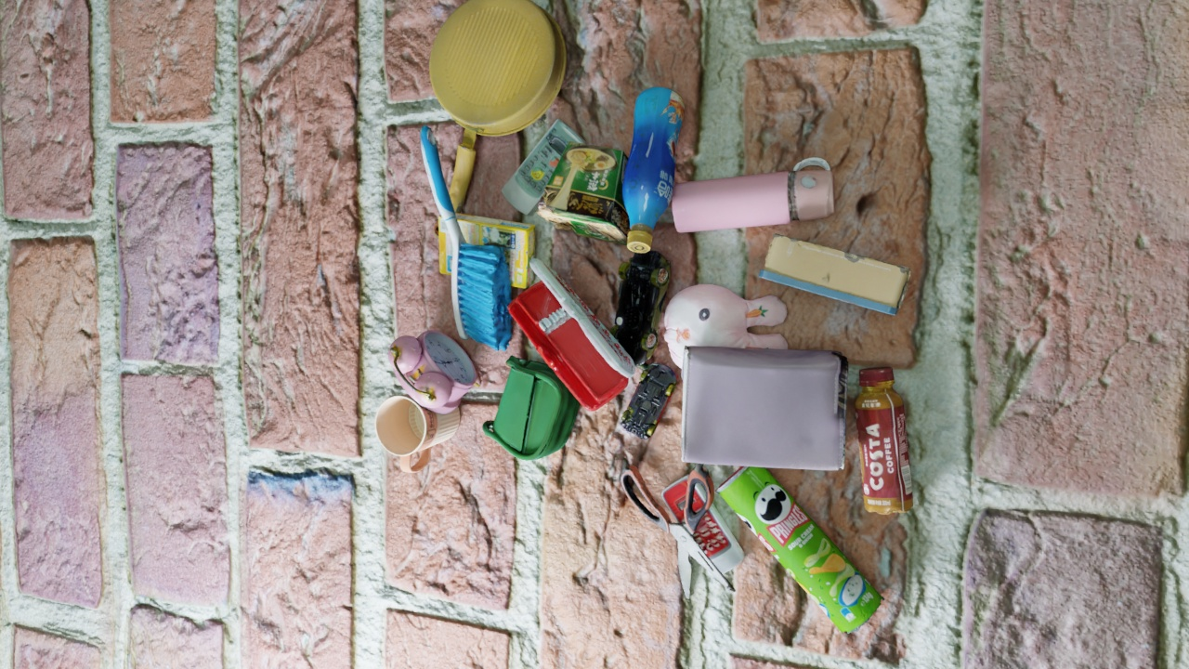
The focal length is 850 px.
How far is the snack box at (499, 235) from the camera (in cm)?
120.6
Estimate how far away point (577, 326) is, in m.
1.080
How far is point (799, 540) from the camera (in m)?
1.040
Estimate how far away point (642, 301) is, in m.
1.118
